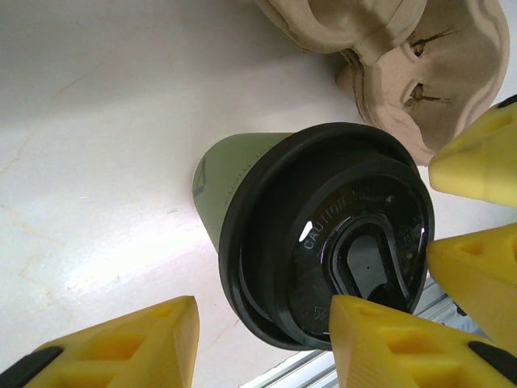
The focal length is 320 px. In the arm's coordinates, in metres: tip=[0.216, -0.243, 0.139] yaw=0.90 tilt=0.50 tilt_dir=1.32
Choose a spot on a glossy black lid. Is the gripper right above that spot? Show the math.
Glossy black lid: pixel (267, 243)
Where the gripper would land: (257, 303)
Offset right in the image: about 0.004 m
Offset up in the image: about 0.020 m
Image right, in the arm's axes = (cos(yaw), sin(yaw)) = (cos(0.90), sin(0.90)) = (0.622, 0.783)
Image up, in the arm's axes = (-sin(yaw), cos(yaw)) = (-0.783, 0.622)
Move = offset right * image right + offset up * image up = 0.004 * (0.622, 0.783) + 0.020 * (-0.783, 0.622) = (-0.013, 0.016) m
Goal = tip + move = (0.216, -0.243) + (-0.013, 0.016) = (0.203, -0.227) m
Length of the move = sqrt((-0.013)^2 + 0.016^2) = 0.021 m
Lined up (within 0.02 m)? 0.021 >= 0.02, so no
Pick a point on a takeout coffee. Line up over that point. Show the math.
Takeout coffee: pixel (311, 230)
Where the gripper would land: (257, 303)
Offset right in the image: about 0.016 m
Offset up in the image: about 0.023 m
Image right, in the arm's axes = (cos(yaw), sin(yaw)) = (cos(0.90), sin(0.90)) = (0.622, 0.783)
Image up, in the arm's axes = (-sin(yaw), cos(yaw)) = (-0.783, 0.622)
Move = offset right * image right + offset up * image up = 0.016 * (0.622, 0.783) + 0.023 * (-0.783, 0.622) = (-0.008, 0.027) m
Goal = tip + move = (0.216, -0.243) + (-0.008, 0.027) = (0.208, -0.216) m
Length of the move = sqrt((-0.008)^2 + 0.027^2) = 0.028 m
Lined up before moving (within 0.02 m)? 0.028 >= 0.02, so no
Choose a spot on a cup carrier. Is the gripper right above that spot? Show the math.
Cup carrier: pixel (404, 56)
Where the gripper would land: (257, 303)
Offset right in the image: about 0.165 m
Offset up in the image: about 0.094 m
Image right, in the arm's axes = (cos(yaw), sin(yaw)) = (cos(0.90), sin(0.90)) = (0.622, 0.783)
Image up, in the arm's axes = (-sin(yaw), cos(yaw)) = (-0.783, 0.622)
Move = offset right * image right + offset up * image up = 0.165 * (0.622, 0.783) + 0.094 * (-0.783, 0.622) = (0.029, 0.188) m
Goal = tip + move = (0.216, -0.243) + (0.029, 0.188) = (0.245, -0.055) m
Length of the move = sqrt(0.029^2 + 0.188^2) = 0.190 m
Lined up (within 0.02 m)? 0.190 >= 0.02, so no
